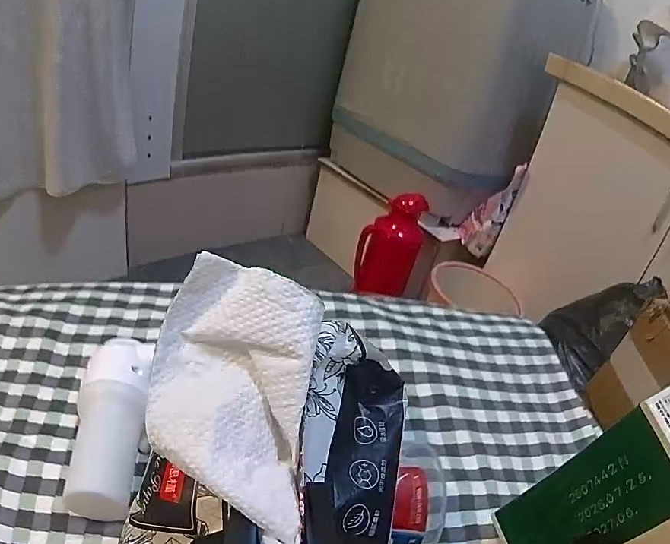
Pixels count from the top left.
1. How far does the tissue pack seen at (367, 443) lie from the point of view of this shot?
around 14.2 centimeters
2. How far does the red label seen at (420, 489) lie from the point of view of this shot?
around 18.1 centimeters
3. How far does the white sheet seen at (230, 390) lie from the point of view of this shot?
around 11.2 centimeters
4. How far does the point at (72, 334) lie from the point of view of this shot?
around 27.5 centimeters
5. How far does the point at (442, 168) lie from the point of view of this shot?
around 106.7 centimeters
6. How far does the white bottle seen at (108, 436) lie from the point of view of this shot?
around 19.3 centimeters
